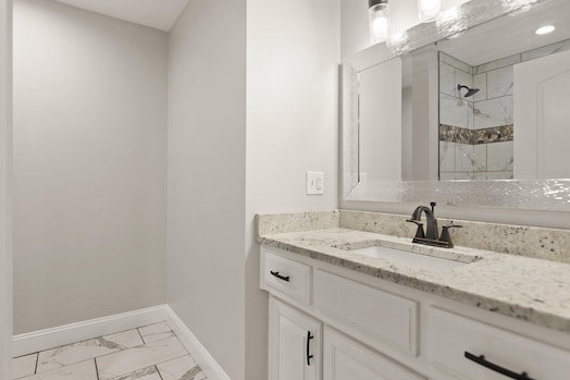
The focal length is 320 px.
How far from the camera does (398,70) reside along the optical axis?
1.62 metres

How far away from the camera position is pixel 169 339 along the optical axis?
93.7 inches

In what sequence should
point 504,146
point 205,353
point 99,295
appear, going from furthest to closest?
point 99,295 → point 205,353 → point 504,146

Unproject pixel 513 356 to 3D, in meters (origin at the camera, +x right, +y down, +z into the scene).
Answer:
(0.50, 0.36, 0.69)

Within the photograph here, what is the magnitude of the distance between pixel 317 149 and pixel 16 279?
7.18ft

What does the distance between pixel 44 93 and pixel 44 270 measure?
4.07 feet

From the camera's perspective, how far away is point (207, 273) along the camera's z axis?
77.3 inches

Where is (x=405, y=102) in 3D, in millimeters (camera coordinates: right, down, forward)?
(610, -441, 1614)

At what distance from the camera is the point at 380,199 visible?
5.53 feet

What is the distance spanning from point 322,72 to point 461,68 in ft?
2.39

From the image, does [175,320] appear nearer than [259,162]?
No

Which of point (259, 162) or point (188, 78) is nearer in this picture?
point (259, 162)

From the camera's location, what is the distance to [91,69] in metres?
2.38

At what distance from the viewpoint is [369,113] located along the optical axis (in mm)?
1771

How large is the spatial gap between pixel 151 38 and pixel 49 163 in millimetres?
1269

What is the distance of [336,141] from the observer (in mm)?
1895

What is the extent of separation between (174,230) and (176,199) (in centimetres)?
25

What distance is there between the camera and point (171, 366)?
2.02 metres

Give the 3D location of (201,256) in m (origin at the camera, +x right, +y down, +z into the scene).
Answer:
(-0.53, 0.43, 2.03)

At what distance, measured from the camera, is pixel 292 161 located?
5.58ft

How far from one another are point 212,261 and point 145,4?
1910mm

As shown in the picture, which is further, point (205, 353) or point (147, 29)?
point (147, 29)

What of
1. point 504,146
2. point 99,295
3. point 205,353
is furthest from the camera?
point 99,295
